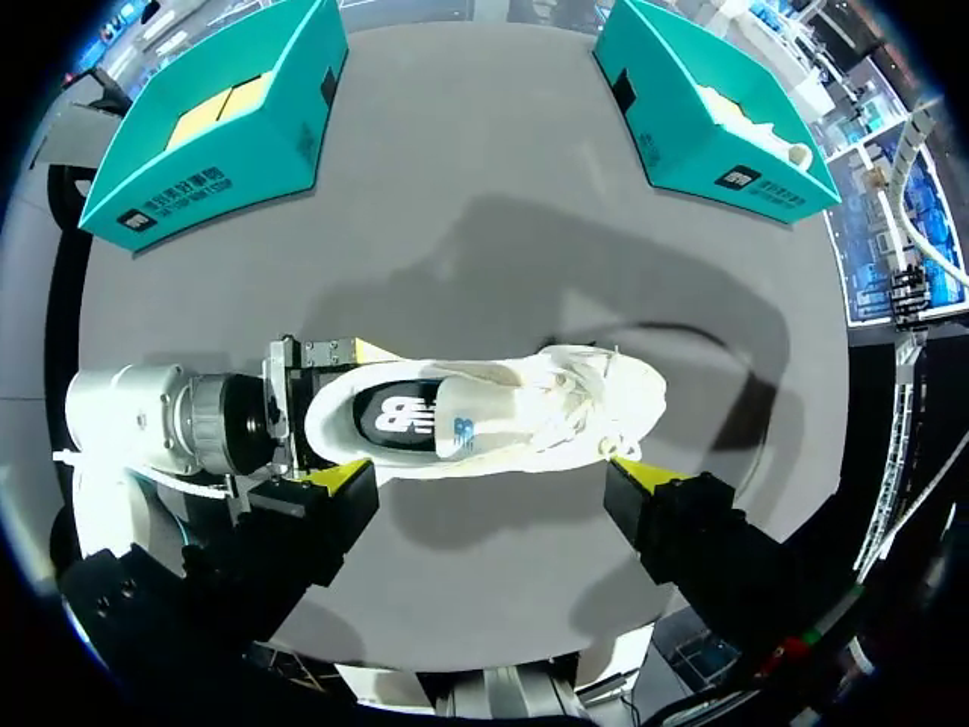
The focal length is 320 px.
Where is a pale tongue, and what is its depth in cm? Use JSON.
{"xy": [482, 417], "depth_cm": 20.0}
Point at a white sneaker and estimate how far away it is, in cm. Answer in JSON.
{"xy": [567, 408], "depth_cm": 20.9}
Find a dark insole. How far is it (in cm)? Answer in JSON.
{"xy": [395, 409], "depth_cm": 24.0}
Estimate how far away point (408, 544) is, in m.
0.27
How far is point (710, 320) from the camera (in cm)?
32.6
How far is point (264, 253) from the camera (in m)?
0.27
